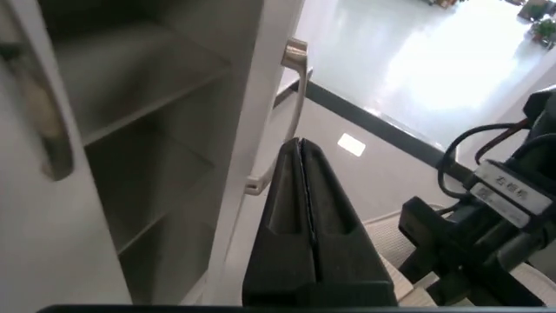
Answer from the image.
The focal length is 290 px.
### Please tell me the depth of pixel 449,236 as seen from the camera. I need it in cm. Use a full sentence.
In camera coordinates, pixel 449,236 has a depth of 22.3 centimeters.

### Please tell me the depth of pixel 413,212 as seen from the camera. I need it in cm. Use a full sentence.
In camera coordinates, pixel 413,212 has a depth of 24.8 centimeters.

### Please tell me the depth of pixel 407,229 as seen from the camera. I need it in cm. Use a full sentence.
In camera coordinates, pixel 407,229 has a depth of 26.1 centimeters.

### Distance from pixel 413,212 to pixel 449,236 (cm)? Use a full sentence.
Pixel 449,236 and pixel 413,212 are 3.4 centimeters apart.

